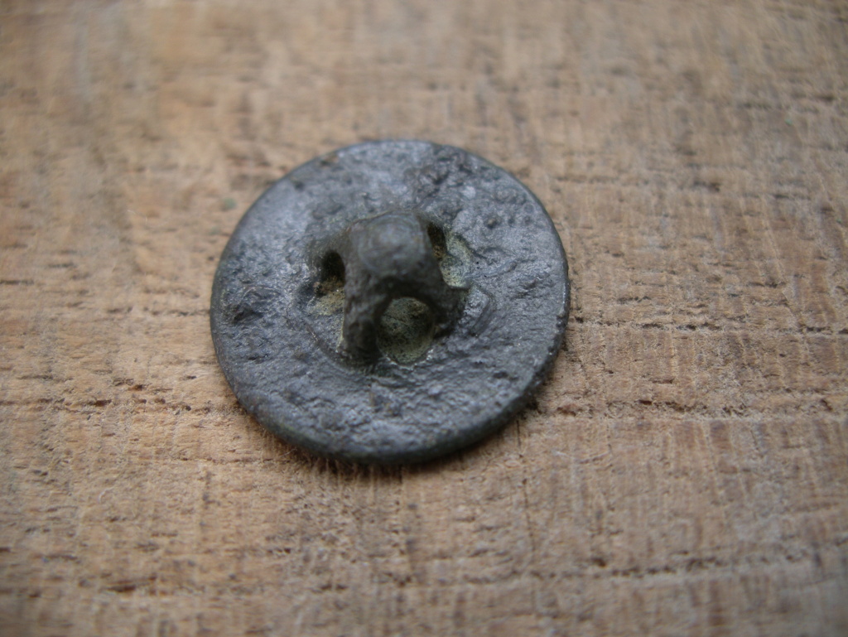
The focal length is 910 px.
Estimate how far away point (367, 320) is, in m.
0.049
